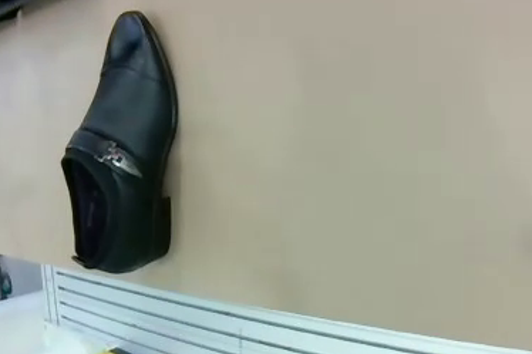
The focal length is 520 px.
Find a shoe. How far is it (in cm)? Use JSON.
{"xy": [115, 161], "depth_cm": 47.9}
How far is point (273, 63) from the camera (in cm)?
44.5
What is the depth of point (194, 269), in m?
0.539
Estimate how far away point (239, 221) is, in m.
0.494
